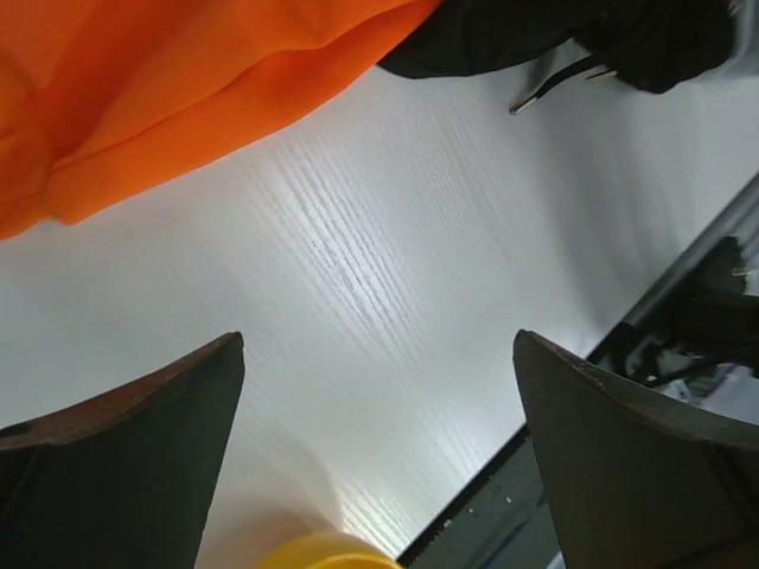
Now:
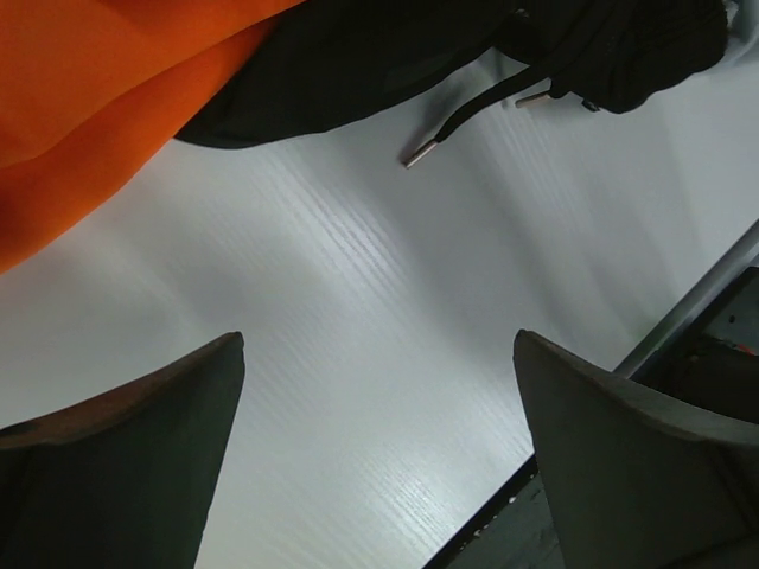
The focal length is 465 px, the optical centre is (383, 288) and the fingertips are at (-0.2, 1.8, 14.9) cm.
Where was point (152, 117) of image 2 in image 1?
[379, 40]
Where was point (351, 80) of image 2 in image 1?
[502, 37]
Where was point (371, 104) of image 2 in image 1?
[506, 59]
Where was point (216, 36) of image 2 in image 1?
out of view
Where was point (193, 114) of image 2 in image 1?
[396, 45]
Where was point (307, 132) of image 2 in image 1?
[461, 74]
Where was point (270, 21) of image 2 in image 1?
out of view
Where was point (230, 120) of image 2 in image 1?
[425, 52]
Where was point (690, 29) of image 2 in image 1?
[710, 35]
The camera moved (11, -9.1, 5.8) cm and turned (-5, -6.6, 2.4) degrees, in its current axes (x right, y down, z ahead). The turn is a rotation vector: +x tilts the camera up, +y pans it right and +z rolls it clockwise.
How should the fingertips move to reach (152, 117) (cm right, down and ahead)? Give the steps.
Match in image 1: (379, 40)
Lens distortion: small
With the camera's turn undone = (379, 40) rotated by (5, 6.6, -2.4) degrees = (422, -17)
Disparity in x = 422 − 152 = 270 px
Pixels from centre = 422 − 383 = 39 px
Depth = (focal length × move right − pixels from centre × move ahead) / disparity = (465 × 11 − 39 × 5.8) / 270 = (5115 − 226.2) / 270 = 4888.8 / 270 = 18.1 cm
Right of the camera = (x − centre x) × depth / focal length = (152 − 383) × 18.1 / 465 = -9.0 cm
Down from the camera = (y − centre y) × depth / focal length = (117 − 288) × 18.1 / 465 = -6.7 cm
From the fingertips = (right, down, depth) − fingertips = (-9.0, -6.7, 18.1) − (-0.2, 1.8, 14.9) = (-8.8, -8.5, 3.2) cm
Between the fingers? no
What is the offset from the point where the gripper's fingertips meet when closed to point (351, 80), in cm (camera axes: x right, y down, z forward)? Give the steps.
Match in image 1: (502, 37)
Lens distortion: small
With the camera's turn undone = (502, 37) rotated by (5, 6.6, -2.4) degrees = (557, -36)
Disparity in x = 557 − 351 = 206 px
Pixels from centre = 557 − 383 = 174 px
Depth = (focal length × move right − pixels from centre × move ahead) / disparity = (465 × 11 − 174 × 5.8) / 206 = (5115 − 1009.2) / 206 = 4105.8 / 206 = 19.9 cm
Right of the camera = (x − centre x) × depth / focal length = (351 − 383) × 19.9 / 465 = -1.4 cm
Down from the camera = (y − centre y) × depth / focal length = (80 − 288) × 19.9 / 465 = -8.9 cm
From the fingertips = (right, down, depth) − fingertips = (-1.4, -8.9, 19.9) − (-0.2, 1.8, 14.9) = (-1.2, -10.7, 5.0) cm
Between the fingers? no
